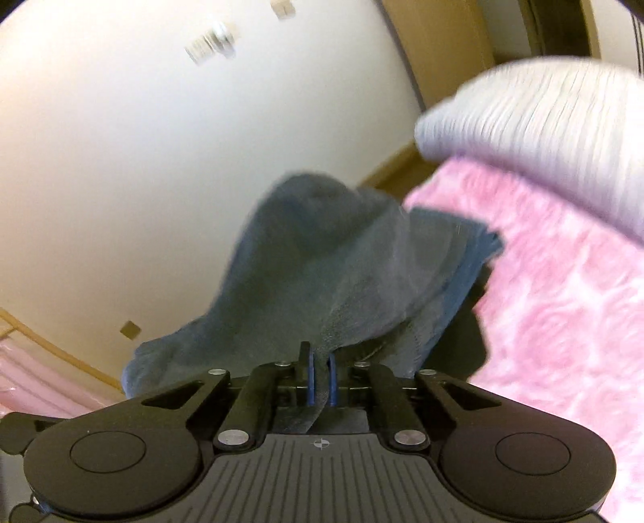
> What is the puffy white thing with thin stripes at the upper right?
It looks like a pillow.
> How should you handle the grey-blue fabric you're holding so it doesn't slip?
Keep a firm pinch on the cloth and move it slowly so it doesn't slip or snag.
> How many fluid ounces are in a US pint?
16 fluid ounces
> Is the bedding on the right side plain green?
No, it's pink.
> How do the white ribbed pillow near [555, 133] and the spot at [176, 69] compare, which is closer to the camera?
the white ribbed pillow near [555, 133]
